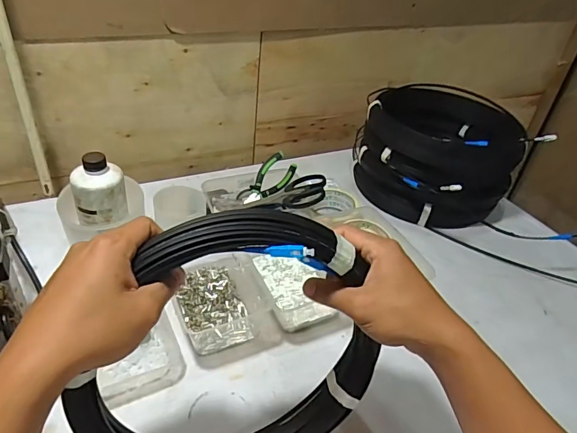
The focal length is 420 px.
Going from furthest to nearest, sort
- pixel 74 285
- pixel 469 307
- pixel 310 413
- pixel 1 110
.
1. pixel 1 110
2. pixel 469 307
3. pixel 310 413
4. pixel 74 285

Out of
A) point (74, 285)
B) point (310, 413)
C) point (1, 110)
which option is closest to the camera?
point (74, 285)

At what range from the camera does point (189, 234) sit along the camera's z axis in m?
0.309

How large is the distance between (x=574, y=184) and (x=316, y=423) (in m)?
1.247

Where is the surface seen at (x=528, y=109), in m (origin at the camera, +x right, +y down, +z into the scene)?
(0.764, -0.340, 1.405)

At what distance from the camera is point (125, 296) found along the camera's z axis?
0.272 metres

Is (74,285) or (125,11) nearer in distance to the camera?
(74,285)

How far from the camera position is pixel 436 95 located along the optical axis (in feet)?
3.051

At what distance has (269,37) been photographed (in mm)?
886

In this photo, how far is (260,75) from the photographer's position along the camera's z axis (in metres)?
0.931

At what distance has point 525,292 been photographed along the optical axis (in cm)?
66.6

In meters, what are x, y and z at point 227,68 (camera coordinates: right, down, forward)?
(-0.130, -0.311, 0.882)

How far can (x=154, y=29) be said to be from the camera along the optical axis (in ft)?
2.517

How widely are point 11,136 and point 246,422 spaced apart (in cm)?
66.9

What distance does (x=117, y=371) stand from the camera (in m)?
0.501

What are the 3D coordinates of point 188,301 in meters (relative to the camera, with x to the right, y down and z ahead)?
(-0.141, 0.119, 0.585)

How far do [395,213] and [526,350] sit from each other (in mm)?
309

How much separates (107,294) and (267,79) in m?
0.770

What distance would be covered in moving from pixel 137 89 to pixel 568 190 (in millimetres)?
1271

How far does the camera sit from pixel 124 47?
2.506ft

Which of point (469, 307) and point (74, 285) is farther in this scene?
point (469, 307)

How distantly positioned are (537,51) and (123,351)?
139.1 cm

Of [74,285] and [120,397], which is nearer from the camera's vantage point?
[74,285]
